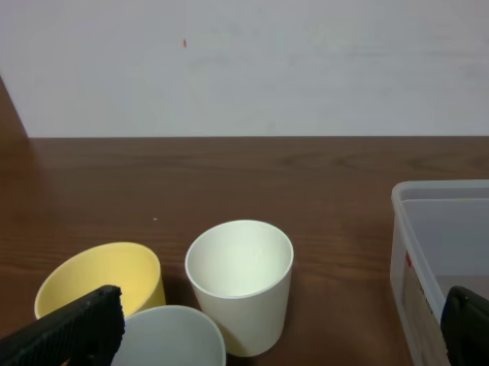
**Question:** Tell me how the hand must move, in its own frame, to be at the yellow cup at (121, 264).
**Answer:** Left: 0.12 metres / down: 0.10 metres / forward: 0.13 metres.

